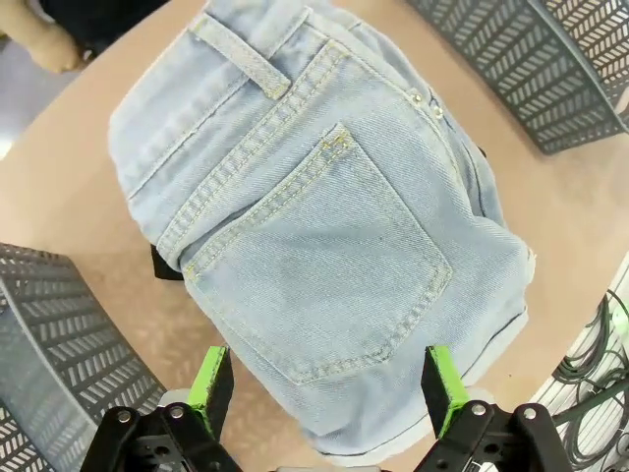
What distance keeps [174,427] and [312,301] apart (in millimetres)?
116

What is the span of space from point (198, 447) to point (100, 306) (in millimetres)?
266

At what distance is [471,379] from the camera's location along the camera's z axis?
0.715 ft

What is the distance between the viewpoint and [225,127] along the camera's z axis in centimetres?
16.4

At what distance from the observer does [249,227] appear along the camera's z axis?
0.180m

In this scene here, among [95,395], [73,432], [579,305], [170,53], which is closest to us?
[170,53]

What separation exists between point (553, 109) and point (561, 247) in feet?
0.503

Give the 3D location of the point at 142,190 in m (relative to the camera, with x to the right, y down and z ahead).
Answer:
(-0.096, -0.025, 0.184)

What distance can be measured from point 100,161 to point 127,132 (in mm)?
159

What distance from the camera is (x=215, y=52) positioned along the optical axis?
15.2 centimetres

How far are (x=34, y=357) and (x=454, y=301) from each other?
1.255 feet

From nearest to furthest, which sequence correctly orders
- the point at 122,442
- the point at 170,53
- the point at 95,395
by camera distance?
the point at 122,442
the point at 170,53
the point at 95,395

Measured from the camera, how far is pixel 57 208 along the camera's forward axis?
285 millimetres

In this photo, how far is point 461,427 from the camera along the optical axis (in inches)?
3.36

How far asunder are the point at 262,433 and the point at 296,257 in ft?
0.671

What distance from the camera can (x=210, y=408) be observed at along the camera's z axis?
0.341 feet

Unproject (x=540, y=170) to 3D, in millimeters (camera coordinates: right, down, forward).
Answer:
(250, -70, 333)

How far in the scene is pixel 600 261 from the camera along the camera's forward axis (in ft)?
1.106

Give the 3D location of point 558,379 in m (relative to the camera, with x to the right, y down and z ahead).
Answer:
(0.415, 0.245, 0.465)

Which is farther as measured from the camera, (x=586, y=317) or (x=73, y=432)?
(x=586, y=317)

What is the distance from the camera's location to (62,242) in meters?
0.284

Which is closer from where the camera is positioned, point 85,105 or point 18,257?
point 18,257

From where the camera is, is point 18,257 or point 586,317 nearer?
point 18,257
